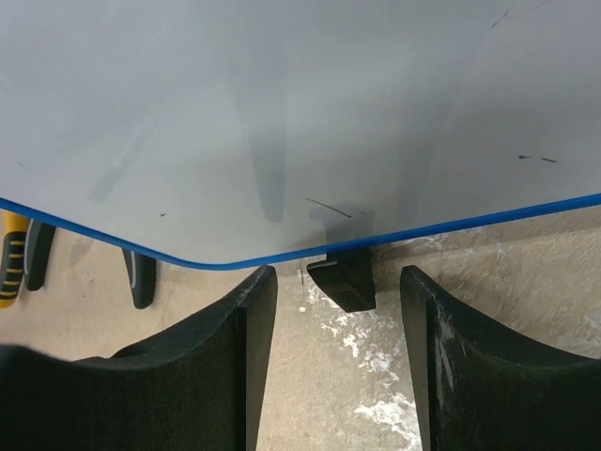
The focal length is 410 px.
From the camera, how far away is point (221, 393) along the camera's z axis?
8.5 centimetres

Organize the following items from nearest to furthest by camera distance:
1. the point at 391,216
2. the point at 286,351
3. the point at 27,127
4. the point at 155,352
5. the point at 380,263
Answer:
1. the point at 155,352
2. the point at 27,127
3. the point at 391,216
4. the point at 380,263
5. the point at 286,351

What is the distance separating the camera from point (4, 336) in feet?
1.124

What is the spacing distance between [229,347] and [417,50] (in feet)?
0.234

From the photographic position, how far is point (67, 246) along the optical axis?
0.960ft

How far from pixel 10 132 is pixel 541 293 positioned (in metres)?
0.156

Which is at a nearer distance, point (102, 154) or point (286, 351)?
point (102, 154)

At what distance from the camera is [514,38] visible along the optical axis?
0.208 ft

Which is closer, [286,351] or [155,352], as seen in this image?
[155,352]

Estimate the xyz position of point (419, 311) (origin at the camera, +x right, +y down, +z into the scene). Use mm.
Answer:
(32, 23, 108)

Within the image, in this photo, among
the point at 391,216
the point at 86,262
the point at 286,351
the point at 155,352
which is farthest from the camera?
the point at 86,262

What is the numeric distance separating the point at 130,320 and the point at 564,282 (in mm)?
230

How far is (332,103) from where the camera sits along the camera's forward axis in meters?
0.082

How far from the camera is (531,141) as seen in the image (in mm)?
85

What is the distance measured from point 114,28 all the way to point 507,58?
2.63 inches

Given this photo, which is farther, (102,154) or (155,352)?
(102,154)

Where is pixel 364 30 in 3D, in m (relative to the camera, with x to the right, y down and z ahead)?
(0.011, -0.032, 0.066)

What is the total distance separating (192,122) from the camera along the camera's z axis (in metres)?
0.091

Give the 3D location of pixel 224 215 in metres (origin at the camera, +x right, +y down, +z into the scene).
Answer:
(-0.023, -0.003, 0.131)

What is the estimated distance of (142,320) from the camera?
0.247 meters

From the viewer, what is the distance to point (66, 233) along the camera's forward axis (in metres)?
0.293

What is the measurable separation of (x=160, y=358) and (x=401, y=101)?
0.063 metres

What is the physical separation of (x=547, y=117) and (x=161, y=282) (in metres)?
0.211
